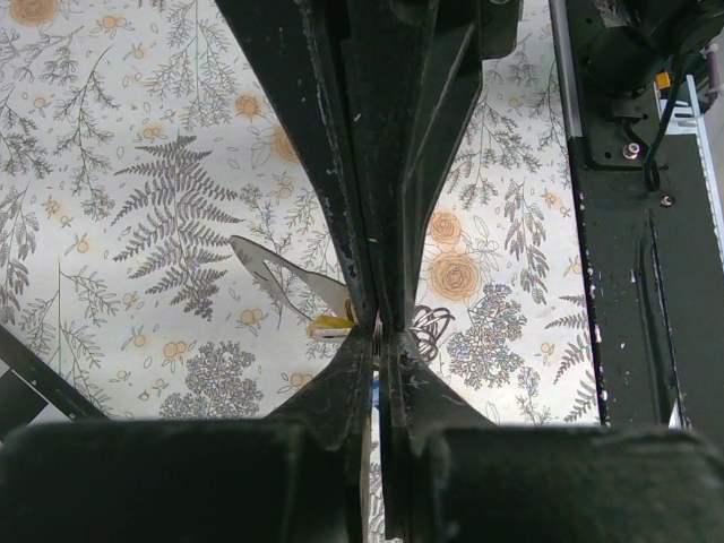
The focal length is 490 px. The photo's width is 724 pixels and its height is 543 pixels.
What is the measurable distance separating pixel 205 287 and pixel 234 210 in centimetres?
6.6

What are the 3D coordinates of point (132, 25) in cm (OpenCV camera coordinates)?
(-20.2, -21.7, 44.0)

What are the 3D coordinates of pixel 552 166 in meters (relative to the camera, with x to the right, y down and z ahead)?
(0.167, -0.091, 0.416)

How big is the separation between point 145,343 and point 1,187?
0.174m

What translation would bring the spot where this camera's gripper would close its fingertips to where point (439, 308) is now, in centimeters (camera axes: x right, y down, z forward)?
(5.5, 0.9, 23.1)

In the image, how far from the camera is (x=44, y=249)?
38.4 centimetres

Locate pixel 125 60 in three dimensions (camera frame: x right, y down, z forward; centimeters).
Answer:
(-20.4, -18.2, 43.0)

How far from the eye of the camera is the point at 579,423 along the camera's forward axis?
14.34 inches

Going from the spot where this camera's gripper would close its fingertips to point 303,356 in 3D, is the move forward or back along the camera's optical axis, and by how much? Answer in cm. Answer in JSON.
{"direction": "forward", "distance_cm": 21.9}

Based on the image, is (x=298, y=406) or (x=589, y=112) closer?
(x=298, y=406)

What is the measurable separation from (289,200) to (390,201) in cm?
30.5

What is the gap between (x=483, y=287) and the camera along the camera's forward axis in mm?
386

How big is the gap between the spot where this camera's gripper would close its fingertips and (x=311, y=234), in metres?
0.254

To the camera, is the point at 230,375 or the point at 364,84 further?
the point at 230,375

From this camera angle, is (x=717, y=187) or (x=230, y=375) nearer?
(x=230, y=375)

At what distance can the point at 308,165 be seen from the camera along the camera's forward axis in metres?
0.104

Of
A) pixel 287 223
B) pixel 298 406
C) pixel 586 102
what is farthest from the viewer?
pixel 586 102

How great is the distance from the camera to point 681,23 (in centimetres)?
32.5

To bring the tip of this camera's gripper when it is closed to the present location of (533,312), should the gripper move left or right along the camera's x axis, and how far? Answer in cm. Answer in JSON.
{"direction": "right", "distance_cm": 13.1}

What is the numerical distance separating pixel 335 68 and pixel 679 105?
47.0 cm

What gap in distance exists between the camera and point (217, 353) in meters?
0.367

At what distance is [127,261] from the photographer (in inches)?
15.09

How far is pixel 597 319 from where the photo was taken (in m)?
0.380

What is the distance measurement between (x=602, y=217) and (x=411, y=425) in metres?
0.391

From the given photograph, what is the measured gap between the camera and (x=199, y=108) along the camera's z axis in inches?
16.54

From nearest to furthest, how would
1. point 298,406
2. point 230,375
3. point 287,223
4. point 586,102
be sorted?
point 298,406, point 230,375, point 287,223, point 586,102

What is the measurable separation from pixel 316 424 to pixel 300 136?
0.190 feet
